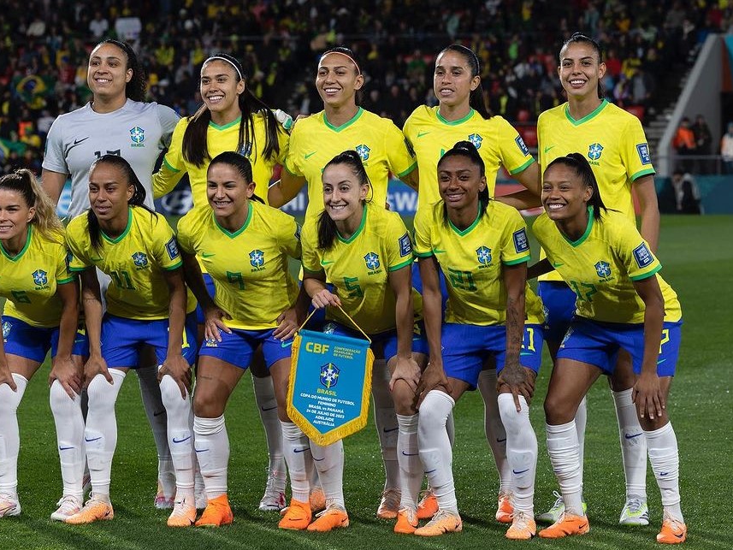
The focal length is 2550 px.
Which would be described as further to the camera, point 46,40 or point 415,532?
point 46,40

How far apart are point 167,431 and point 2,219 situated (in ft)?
4.54

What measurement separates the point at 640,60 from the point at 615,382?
4910 cm

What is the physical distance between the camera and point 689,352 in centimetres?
2128

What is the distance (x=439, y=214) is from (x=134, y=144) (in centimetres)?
234

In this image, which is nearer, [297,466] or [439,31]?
[297,466]

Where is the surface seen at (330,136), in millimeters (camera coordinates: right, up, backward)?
(-175, 674, -12413)

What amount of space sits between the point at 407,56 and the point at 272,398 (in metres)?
52.1

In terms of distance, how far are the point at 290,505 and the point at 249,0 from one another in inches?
2396

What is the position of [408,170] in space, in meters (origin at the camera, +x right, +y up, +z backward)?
(0.21, 0.51, -12.51)

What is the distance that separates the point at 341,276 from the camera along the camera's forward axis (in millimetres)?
11539

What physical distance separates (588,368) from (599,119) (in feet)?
4.72

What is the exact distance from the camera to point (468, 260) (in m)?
11.2

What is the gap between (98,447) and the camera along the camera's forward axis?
38.6 ft

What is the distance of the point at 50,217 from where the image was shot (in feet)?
40.2

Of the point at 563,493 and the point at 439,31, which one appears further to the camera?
the point at 439,31

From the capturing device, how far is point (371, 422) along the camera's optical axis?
54.7ft

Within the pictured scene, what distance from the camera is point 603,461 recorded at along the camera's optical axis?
14.2m

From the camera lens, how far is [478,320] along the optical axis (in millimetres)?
11470

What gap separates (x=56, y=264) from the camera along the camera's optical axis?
12.0 m

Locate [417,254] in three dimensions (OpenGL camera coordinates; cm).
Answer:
(23, 9, -1131)
